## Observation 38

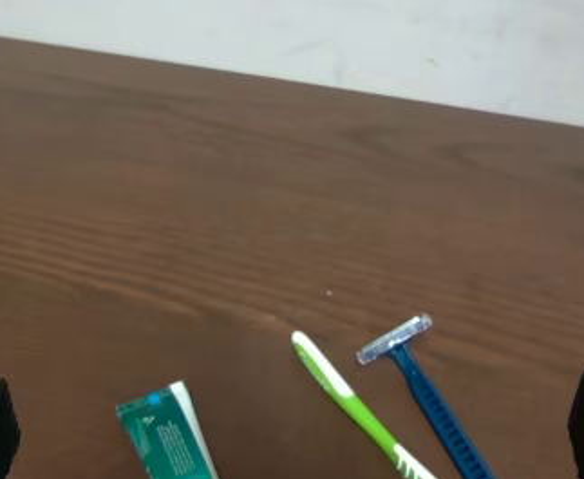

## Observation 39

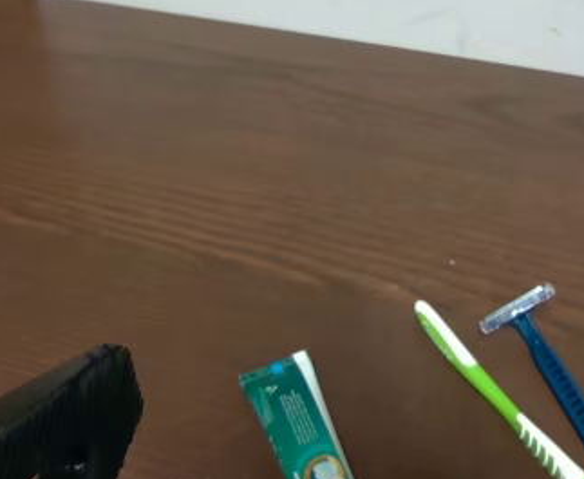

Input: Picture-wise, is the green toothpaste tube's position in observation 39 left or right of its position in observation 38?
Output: right
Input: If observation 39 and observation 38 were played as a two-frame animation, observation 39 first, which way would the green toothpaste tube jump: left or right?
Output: left
